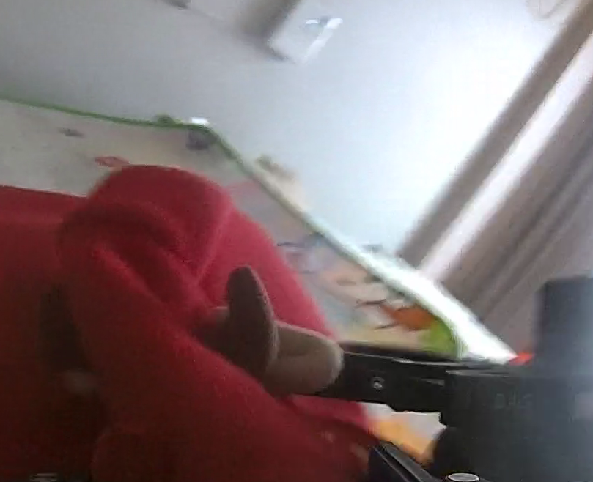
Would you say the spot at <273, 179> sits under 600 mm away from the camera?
no
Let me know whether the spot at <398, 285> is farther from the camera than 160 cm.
no
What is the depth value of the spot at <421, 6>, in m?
roughly 1.45 m
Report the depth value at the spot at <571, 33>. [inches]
roughly 76 in
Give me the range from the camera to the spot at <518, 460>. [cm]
roughly 19 cm
